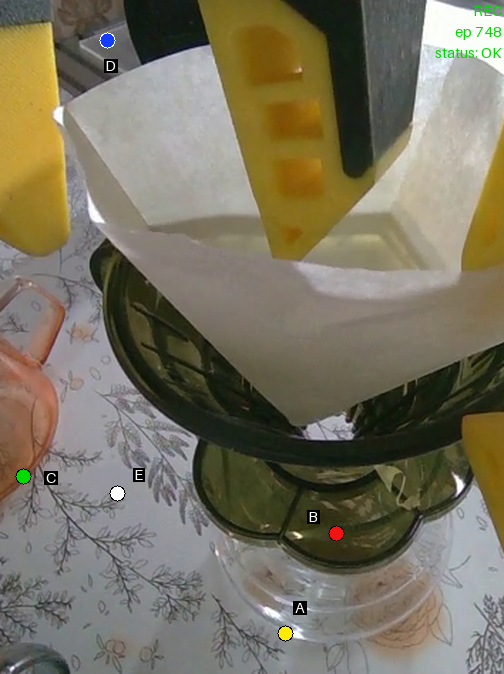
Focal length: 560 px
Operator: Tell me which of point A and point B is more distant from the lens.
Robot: point A
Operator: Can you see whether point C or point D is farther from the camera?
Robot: point D
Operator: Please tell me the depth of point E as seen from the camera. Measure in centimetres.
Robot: 29 centimeters
